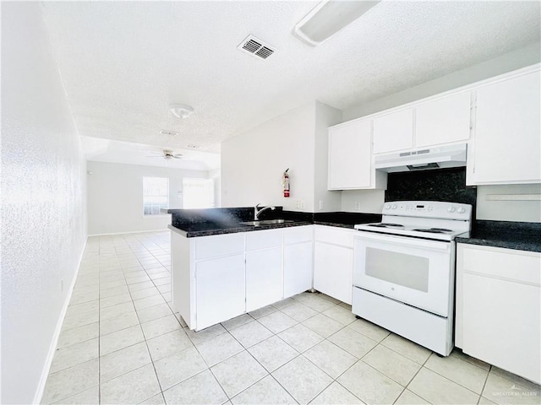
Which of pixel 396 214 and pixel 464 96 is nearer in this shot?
pixel 464 96

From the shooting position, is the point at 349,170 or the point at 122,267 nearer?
the point at 349,170

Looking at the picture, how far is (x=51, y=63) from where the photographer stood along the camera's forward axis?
187 cm

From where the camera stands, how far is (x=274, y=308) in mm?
2518

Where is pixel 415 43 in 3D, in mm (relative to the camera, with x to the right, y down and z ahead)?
(1229, -1351, 1861)

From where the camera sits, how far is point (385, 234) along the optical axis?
207cm

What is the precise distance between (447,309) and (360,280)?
0.71 metres

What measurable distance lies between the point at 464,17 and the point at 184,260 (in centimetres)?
292

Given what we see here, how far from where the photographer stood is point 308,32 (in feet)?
5.53

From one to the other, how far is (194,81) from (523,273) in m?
3.28

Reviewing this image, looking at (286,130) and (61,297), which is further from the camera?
(286,130)

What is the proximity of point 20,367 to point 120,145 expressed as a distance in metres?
5.74

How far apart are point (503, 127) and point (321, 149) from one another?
5.55 feet

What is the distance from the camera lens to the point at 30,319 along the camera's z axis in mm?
1240

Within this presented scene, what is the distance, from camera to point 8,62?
3.39 feet

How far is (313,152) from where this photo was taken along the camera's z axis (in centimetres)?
289

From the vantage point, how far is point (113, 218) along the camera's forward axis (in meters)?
7.33

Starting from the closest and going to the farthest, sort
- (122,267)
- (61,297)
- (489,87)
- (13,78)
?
(13,78)
(489,87)
(61,297)
(122,267)

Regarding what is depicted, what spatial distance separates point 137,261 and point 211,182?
5797 mm

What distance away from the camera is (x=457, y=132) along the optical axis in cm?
198

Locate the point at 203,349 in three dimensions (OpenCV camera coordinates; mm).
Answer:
(-558, 1225, 1823)

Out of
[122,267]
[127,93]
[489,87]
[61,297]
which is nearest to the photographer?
[489,87]

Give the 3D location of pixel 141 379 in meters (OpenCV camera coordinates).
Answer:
(-0.89, 1.23, 1.52)
